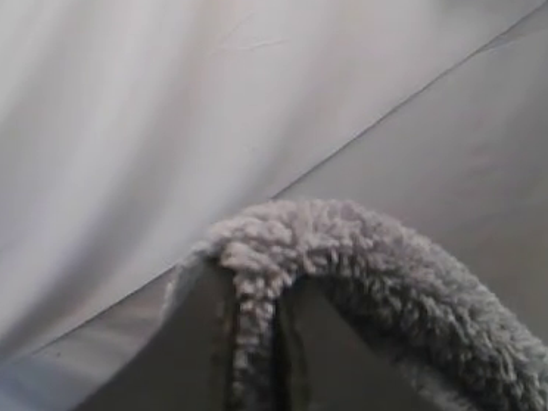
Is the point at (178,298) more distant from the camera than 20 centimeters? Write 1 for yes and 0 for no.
0
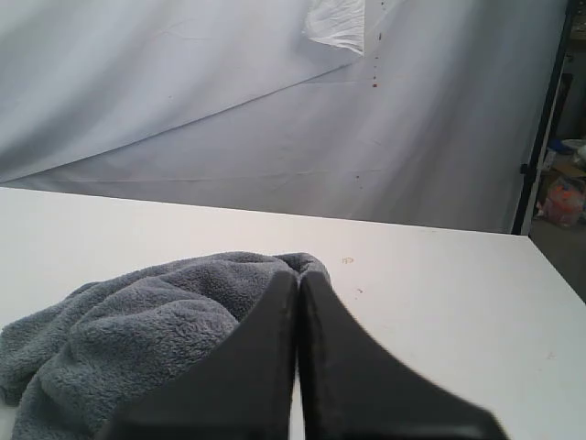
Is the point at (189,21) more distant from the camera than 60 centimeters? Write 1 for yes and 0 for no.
1
